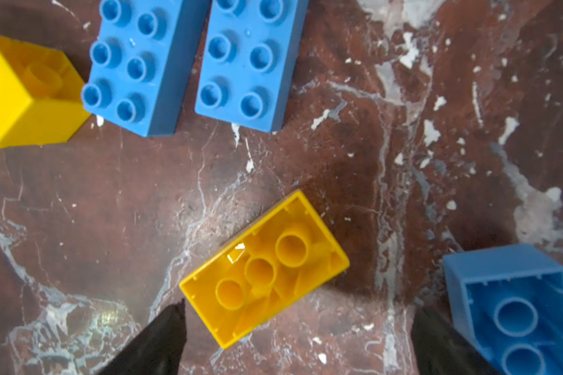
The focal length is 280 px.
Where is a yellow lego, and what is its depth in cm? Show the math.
Position in the image: (284, 254)
Edges: (199, 314), (325, 226)
Size in the image = √((325 − 199)² + (314 − 226)²) = 154 px
True size ≈ 6.3 cm
Depth = focal length × true size ÷ size in the image = 280 × 6.3 ÷ 154 = 11.5 cm
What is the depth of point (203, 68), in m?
0.106
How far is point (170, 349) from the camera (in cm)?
8.4
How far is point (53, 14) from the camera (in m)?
0.137
